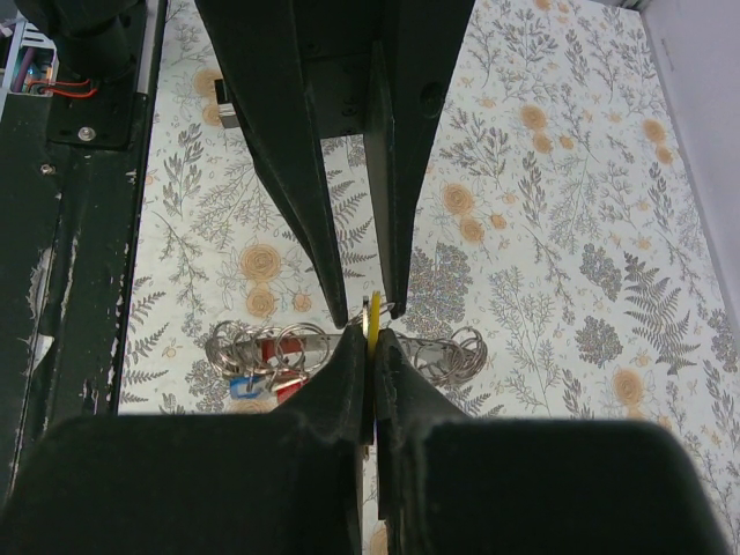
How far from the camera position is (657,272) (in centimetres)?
57.2

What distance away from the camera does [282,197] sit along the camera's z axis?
181mm

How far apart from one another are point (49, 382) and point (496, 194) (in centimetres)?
49.0

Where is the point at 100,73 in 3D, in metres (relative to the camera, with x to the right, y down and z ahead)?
(-0.269, -0.206, 0.440)

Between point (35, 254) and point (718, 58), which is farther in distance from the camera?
point (718, 58)

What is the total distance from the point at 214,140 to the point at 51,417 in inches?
11.74

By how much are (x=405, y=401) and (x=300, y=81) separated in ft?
0.278

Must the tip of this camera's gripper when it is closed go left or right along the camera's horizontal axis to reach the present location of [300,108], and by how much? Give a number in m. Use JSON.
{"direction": "left", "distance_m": 0.019}

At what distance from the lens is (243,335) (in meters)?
0.418

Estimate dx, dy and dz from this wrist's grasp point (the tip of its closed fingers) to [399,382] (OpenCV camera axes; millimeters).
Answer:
(6, 2, -53)

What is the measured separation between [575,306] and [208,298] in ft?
1.319

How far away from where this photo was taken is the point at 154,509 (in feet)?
0.100

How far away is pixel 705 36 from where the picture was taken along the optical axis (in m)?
0.650

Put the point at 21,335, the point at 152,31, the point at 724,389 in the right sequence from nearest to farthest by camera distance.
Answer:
the point at 21,335, the point at 152,31, the point at 724,389

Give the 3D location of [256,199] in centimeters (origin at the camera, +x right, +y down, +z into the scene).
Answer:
(-12.2, -8.6, 46.6)

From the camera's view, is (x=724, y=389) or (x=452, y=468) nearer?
(x=452, y=468)

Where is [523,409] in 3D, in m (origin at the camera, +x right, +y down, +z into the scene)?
(0.155, 0.132, 0.469)

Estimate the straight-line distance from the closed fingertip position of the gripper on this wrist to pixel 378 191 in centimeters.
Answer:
5.2

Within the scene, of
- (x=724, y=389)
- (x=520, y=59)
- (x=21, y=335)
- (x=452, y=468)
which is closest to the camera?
(x=452, y=468)

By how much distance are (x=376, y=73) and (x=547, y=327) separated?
434 mm

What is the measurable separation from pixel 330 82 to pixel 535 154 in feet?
1.628

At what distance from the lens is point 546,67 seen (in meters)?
0.637

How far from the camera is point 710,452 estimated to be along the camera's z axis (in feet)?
1.675

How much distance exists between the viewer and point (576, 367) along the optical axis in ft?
1.643

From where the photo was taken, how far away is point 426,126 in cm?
13.4

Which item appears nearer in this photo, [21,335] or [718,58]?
[21,335]

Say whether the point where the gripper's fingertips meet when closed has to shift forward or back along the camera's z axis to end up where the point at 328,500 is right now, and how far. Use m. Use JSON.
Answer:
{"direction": "back", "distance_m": 0.093}
